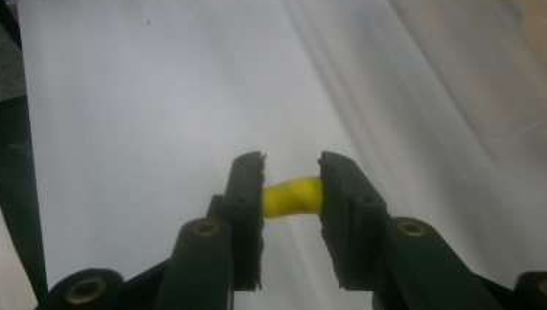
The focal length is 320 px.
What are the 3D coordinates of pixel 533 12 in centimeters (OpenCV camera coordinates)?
(15.1, -8.3, 18.8)

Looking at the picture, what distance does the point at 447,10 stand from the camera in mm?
188

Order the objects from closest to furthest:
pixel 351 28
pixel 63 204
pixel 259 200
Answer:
pixel 259 200
pixel 63 204
pixel 351 28

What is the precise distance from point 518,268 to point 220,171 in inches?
5.50

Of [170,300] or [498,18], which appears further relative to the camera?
[498,18]

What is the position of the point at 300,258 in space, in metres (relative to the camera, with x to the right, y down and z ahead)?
(0.012, 0.045, 0.140)

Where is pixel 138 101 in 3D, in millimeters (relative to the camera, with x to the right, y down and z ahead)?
(-71, -28, 164)

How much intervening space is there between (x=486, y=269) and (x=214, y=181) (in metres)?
0.127

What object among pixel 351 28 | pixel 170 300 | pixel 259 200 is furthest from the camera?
pixel 351 28

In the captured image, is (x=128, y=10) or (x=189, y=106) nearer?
(x=189, y=106)

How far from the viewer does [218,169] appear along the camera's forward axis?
0.500 ft

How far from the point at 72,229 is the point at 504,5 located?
26.3cm

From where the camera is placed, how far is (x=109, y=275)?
0.193 ft

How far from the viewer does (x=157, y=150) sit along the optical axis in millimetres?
155

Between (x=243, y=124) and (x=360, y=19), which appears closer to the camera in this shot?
(x=243, y=124)

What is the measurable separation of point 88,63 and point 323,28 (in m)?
0.134

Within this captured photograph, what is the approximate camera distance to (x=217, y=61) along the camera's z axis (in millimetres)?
173

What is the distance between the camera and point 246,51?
17.6 cm

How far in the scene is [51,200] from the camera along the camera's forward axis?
0.145m

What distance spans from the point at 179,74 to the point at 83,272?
5.08 inches

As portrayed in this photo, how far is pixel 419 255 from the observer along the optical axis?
6.2cm

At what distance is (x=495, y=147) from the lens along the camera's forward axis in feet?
0.524
